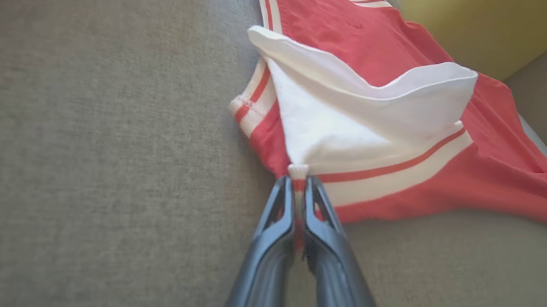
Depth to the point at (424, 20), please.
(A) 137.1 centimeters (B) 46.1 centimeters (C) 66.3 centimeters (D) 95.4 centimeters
(C) 66.3 centimeters
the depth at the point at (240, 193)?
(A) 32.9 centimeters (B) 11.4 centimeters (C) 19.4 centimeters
(B) 11.4 centimeters
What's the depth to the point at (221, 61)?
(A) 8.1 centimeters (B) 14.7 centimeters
(B) 14.7 centimeters
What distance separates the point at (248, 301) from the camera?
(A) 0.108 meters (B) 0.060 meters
(B) 0.060 meters
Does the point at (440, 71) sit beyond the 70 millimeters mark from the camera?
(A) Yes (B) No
(A) Yes
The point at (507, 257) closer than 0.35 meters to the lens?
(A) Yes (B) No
(A) Yes
